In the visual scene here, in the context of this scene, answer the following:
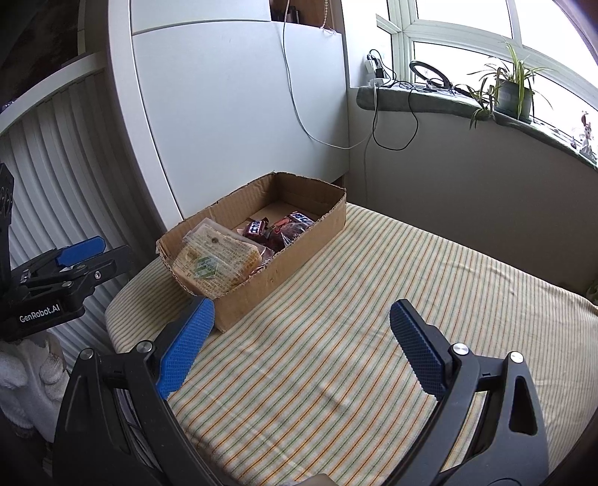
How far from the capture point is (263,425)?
15.7 centimetres

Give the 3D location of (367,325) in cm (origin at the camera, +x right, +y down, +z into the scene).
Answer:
(7.4, 10.0, 23.6)

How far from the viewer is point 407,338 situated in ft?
0.282

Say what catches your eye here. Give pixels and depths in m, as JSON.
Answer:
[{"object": "striped table", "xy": [336, 337], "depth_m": 0.229}]

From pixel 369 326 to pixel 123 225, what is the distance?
0.514 m

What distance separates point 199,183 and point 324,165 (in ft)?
1.392

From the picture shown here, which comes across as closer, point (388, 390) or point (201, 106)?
point (388, 390)

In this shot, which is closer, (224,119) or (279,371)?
(279,371)

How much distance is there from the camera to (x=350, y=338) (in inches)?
8.91

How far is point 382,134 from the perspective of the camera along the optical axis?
25.78 inches

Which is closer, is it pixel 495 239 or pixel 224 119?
pixel 224 119

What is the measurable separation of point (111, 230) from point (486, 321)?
682 millimetres

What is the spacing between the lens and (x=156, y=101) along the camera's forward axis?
0.879 ft

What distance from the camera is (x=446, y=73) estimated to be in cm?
85.1

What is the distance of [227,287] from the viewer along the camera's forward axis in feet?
0.756

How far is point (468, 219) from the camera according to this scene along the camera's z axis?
59.1 cm

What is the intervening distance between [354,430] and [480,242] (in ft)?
2.368

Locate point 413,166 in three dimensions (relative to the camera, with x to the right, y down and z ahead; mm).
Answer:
(357, -219, 642)
